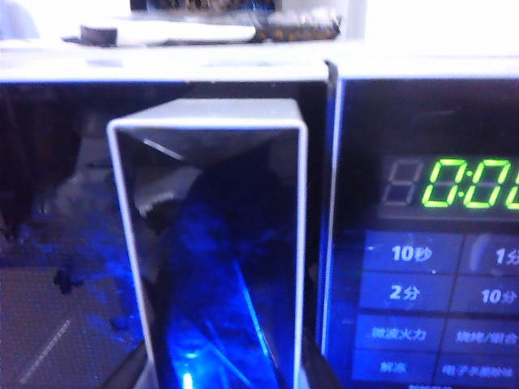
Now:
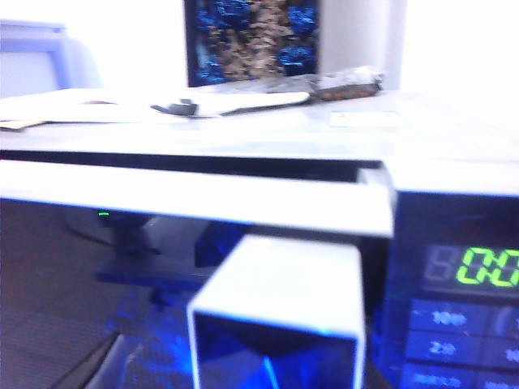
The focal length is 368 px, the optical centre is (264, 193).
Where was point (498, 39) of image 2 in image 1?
out of view
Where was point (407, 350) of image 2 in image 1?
[362, 298]
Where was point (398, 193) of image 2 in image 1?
[344, 82]
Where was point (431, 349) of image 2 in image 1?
[390, 295]
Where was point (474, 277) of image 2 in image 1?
[444, 199]
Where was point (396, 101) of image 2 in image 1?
[354, 41]
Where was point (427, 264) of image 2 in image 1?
[385, 184]
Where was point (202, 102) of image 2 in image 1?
[124, 29]
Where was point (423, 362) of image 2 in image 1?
[382, 312]
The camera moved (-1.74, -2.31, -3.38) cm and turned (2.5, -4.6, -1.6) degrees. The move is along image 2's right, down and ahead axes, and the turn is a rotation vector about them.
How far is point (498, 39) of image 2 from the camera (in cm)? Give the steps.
Same point in image 1: out of view, so can't triangulate
Estimated depth ≈ 46.6 cm
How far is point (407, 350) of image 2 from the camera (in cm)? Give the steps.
Same point in image 1: (362, 298)
Lens distortion: small
Corrected for the turn = (362, 298) rotated by (-2.5, 4.6, 1.6) degrees = (393, 322)
Shift in y = 322 - 350 = -28 px
Pixels from centre = 322 - 193 = 129 px
Depth = (focal length * move down - pixels from centre * move ahead) / shift = (368 * (-2.31) - 129 * (-3.38)) / (-28) = (-850.08 - (-436.02)) / (-28) = -414.06 / (-28) = 14.8 cm
